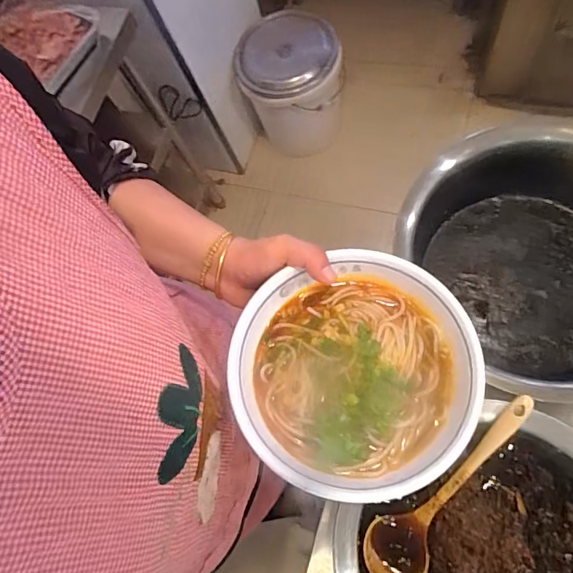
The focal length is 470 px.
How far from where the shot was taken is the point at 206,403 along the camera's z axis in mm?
326

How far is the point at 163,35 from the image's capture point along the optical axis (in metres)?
1.05

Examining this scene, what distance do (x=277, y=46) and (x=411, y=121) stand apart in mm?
571

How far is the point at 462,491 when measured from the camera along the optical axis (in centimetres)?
51.4

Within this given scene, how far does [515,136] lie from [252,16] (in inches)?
40.26

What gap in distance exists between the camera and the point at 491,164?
590 mm

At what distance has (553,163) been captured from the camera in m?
0.56

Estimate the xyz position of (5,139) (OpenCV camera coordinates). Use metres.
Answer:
(-0.132, -0.069, 0.220)

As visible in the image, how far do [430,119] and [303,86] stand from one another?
21.24 inches

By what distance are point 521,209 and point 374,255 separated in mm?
337

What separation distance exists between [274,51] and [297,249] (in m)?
1.11

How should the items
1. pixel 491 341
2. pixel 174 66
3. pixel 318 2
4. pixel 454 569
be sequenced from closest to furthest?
pixel 454 569, pixel 491 341, pixel 174 66, pixel 318 2

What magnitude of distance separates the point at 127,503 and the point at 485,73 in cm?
166.2

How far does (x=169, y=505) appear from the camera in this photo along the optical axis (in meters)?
0.28

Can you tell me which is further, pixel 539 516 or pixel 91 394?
pixel 539 516

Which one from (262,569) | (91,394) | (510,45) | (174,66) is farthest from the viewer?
(510,45)

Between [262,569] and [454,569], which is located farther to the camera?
[262,569]

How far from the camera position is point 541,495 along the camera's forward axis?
49.8cm

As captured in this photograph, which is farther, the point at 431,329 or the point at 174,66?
the point at 174,66

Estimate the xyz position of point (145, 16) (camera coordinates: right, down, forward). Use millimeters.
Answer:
(-298, -572, 990)

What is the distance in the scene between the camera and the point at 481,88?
1.54 m

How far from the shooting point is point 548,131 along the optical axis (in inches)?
21.07

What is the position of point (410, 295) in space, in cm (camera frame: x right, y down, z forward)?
(10.8, 0.8, 40.9)
